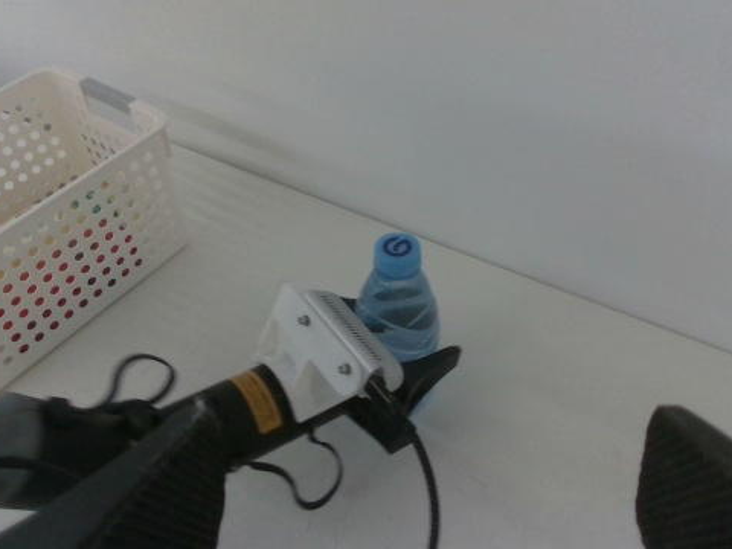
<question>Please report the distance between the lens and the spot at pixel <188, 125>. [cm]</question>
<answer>That's 80.0 cm.</answer>
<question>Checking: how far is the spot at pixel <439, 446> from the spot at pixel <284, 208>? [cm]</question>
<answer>Looks like 32.9 cm.</answer>
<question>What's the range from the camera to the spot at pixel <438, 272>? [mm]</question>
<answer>Its depth is about 670 mm.</answer>
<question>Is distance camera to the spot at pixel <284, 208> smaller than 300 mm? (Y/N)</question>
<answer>N</answer>
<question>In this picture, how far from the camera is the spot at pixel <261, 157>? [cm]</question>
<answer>76.5 cm or so.</answer>
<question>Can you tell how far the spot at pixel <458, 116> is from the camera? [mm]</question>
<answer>Around 578 mm.</answer>
